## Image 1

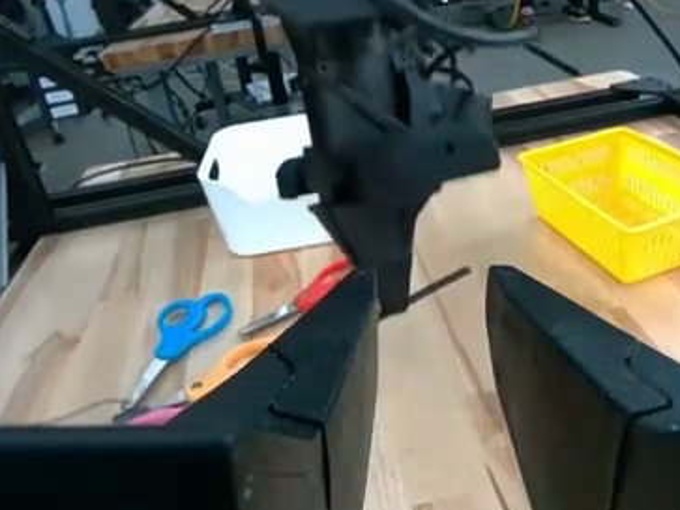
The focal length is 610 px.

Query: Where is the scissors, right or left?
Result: left
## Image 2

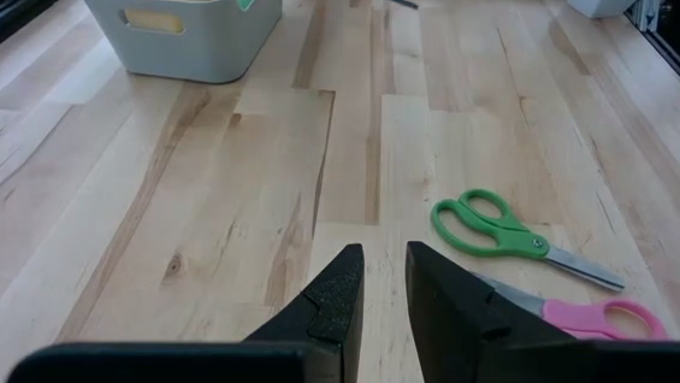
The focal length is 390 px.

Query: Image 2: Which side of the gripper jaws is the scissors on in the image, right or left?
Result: right
